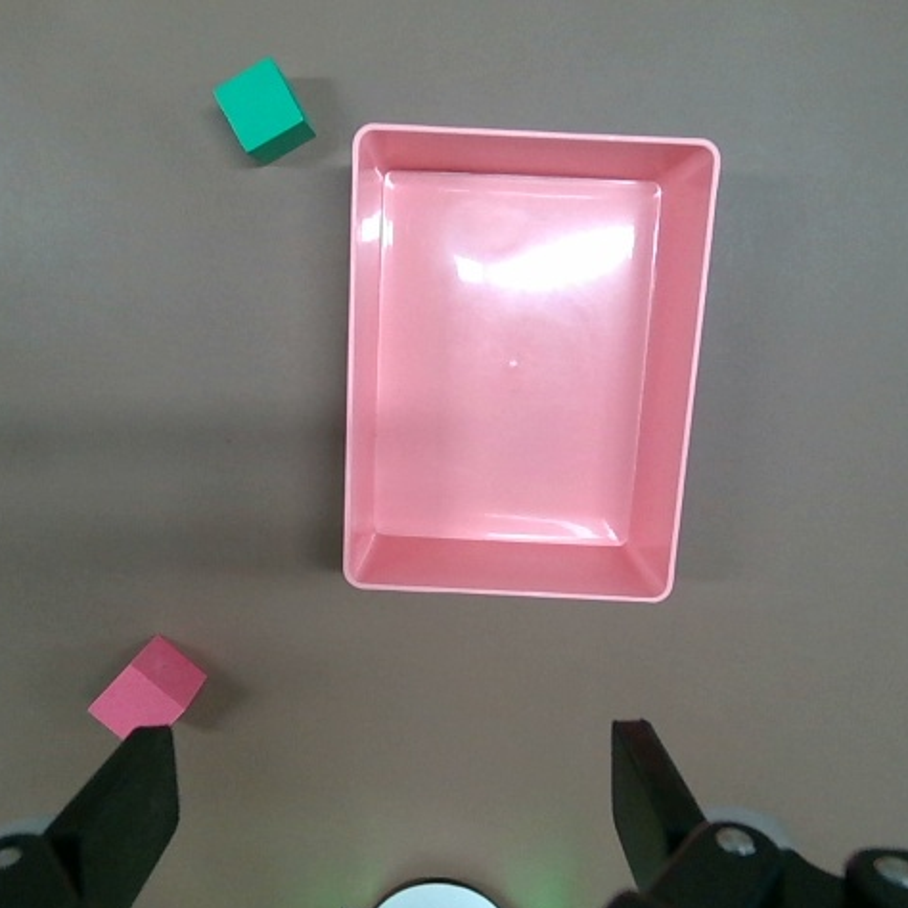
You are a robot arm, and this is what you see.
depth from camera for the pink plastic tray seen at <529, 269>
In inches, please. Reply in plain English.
The pink plastic tray seen at <529, 269> sits 23.2 in from the camera.

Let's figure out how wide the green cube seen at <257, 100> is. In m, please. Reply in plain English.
Width-wise, the green cube seen at <257, 100> comes in at 0.049 m.

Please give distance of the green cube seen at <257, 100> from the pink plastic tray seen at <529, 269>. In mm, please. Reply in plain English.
The vector from the green cube seen at <257, 100> to the pink plastic tray seen at <529, 269> has a length of 235 mm.

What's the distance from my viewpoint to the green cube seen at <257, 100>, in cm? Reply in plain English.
Looking through the camera, the green cube seen at <257, 100> is about 52.3 cm away.

